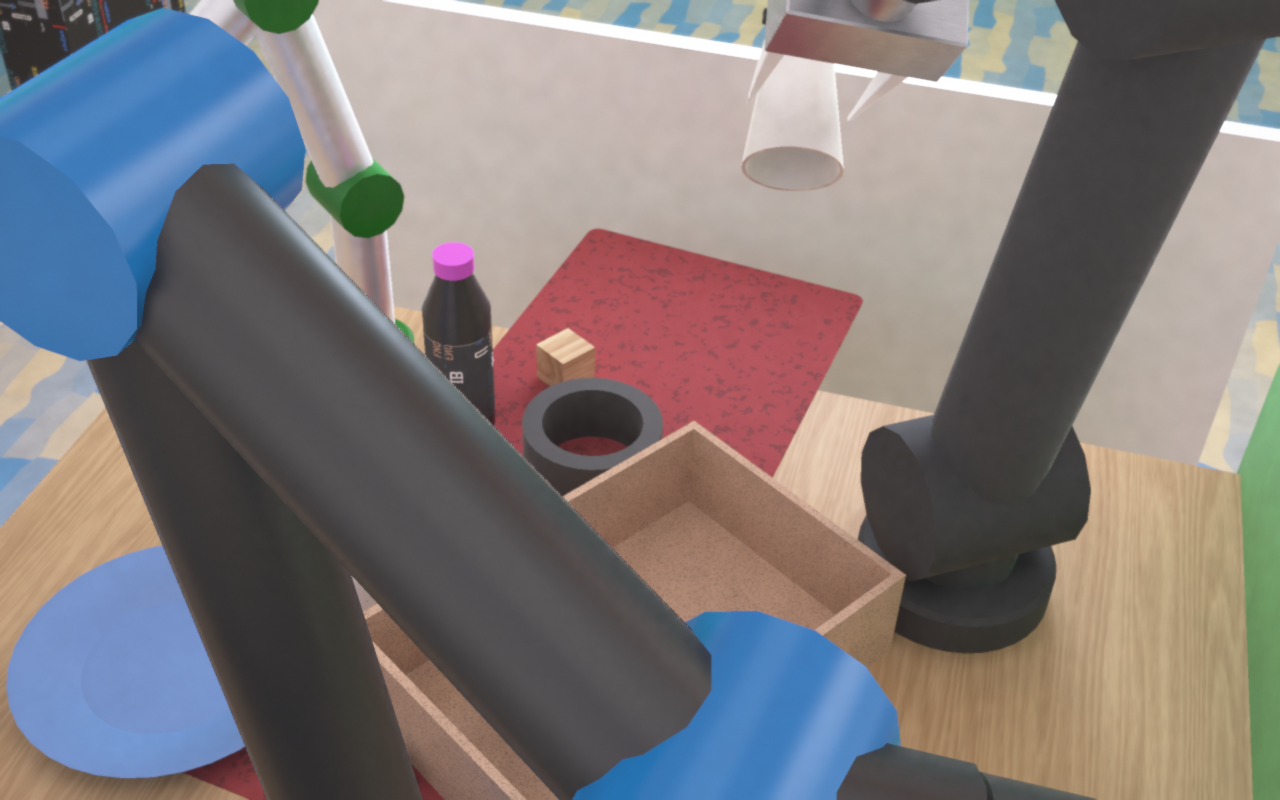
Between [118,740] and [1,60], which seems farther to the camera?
[1,60]

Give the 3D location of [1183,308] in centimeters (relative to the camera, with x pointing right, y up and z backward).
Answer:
(49.8, 8.4, -137.2)

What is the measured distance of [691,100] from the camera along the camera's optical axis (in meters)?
1.379

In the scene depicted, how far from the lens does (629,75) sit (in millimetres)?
1381

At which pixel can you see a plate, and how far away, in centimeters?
(120, 676), 97.9 centimeters

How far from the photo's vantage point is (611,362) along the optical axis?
1253mm

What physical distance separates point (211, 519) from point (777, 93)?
711 millimetres

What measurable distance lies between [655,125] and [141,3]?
179.3 cm

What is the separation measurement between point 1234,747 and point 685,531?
1.298ft

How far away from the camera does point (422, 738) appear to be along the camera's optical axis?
90.2 cm

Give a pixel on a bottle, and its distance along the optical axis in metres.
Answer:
[460,326], 1.100 metres

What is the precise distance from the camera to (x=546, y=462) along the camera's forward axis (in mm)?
1091

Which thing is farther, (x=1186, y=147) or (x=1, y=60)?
(x=1, y=60)

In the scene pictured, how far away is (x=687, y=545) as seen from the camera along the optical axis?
1088mm

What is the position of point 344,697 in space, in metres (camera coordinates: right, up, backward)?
(-0.120, -0.121, -0.609)

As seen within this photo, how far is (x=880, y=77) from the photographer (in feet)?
3.592

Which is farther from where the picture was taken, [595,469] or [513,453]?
[595,469]

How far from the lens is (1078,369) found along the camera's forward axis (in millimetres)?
861

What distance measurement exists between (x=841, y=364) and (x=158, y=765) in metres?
0.826
